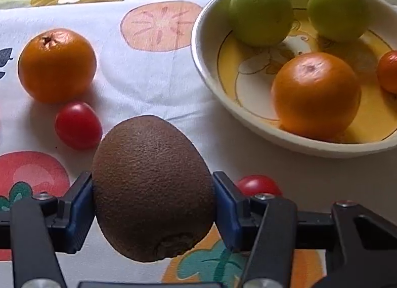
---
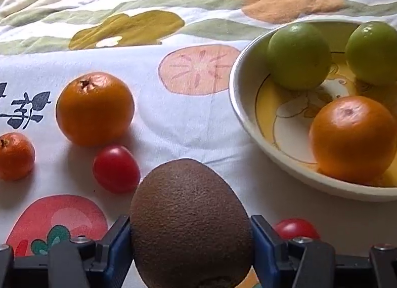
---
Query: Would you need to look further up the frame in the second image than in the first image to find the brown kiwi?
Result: No
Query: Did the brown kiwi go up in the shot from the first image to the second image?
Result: No
